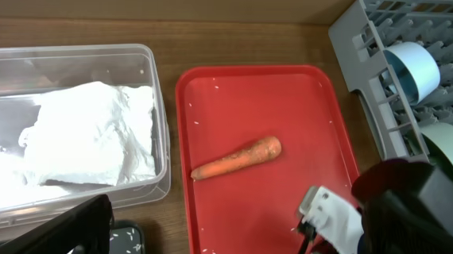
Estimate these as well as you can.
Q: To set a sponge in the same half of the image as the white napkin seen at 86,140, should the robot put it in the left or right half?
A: Left.
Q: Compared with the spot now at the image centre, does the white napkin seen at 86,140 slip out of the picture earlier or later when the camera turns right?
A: Earlier.
